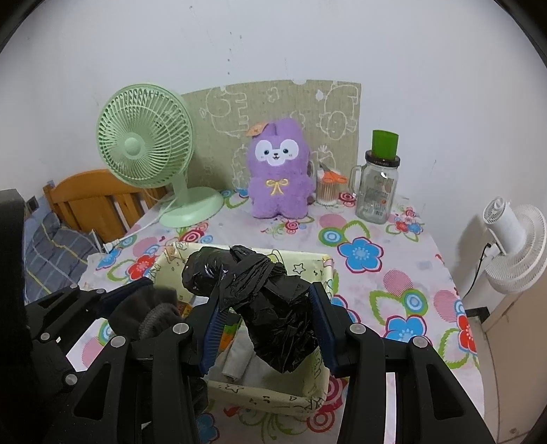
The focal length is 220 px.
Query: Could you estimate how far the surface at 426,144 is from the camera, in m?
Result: Along the camera's viewing axis, the surface at 426,144 is 0.422 metres out.
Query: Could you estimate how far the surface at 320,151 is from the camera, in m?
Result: By my estimate, the surface at 320,151 is 0.497 metres from the camera.
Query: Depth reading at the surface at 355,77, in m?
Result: From the viewpoint of this photo, the surface at 355,77 is 0.380 metres away.
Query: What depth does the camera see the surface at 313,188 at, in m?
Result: The surface at 313,188 lies at roughly 0.452 metres from the camera.
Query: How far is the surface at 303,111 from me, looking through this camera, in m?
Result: The camera sees the surface at 303,111 at a depth of 0.449 metres.
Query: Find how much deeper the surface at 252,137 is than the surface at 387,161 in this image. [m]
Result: The surface at 252,137 sits deeper in the scene than the surface at 387,161, by 0.109 metres.
